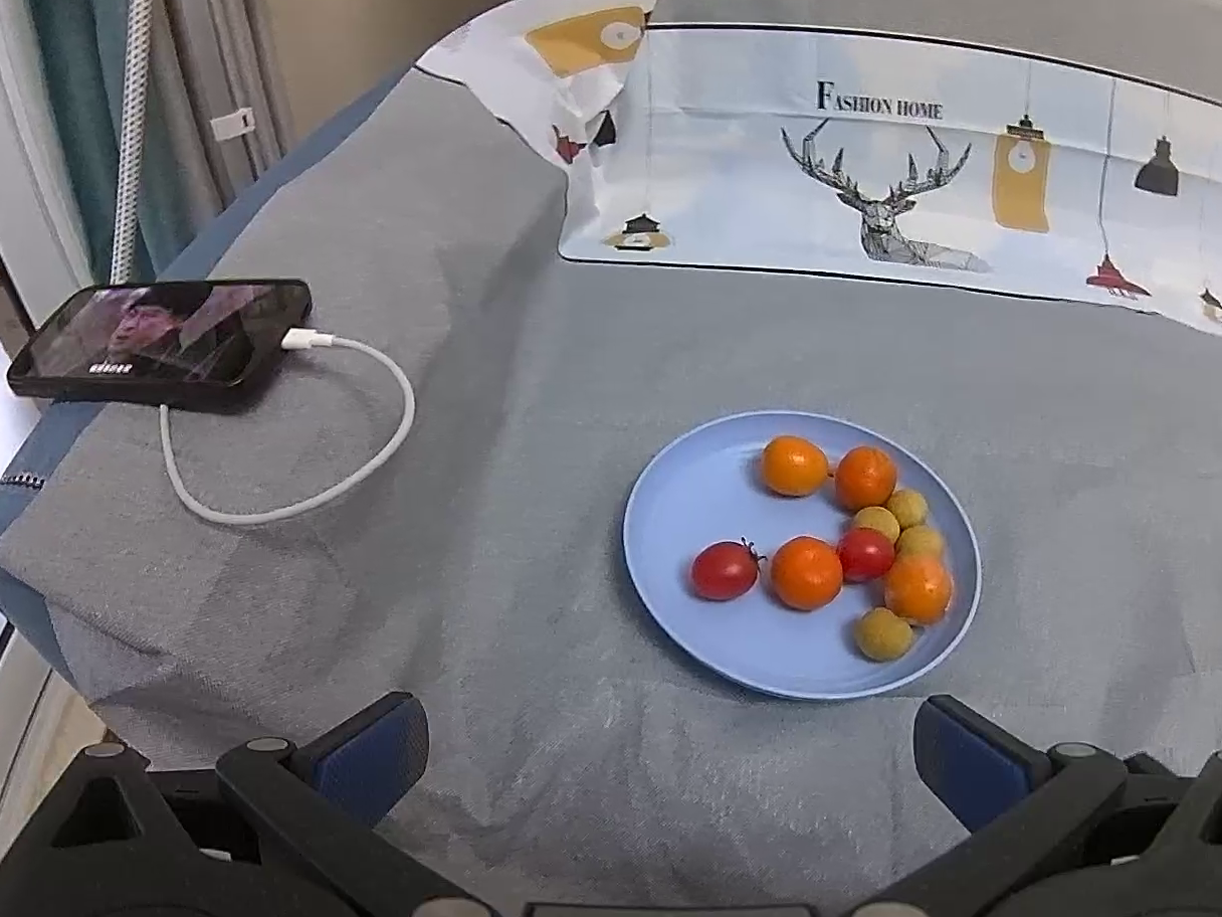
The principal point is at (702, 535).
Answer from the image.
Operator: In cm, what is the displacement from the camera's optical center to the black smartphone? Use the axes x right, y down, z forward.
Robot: -20.9, -7.4, 25.9
